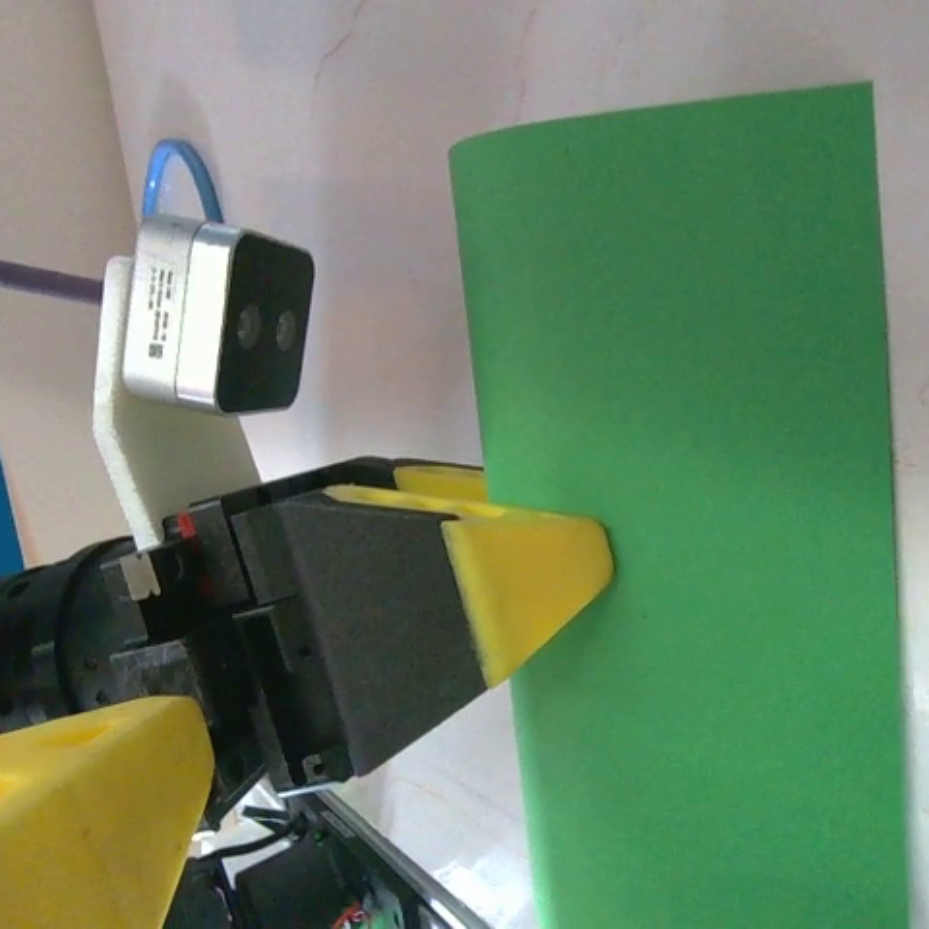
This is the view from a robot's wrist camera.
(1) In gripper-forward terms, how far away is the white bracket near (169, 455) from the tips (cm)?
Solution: 9 cm
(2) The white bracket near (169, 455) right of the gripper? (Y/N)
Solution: N
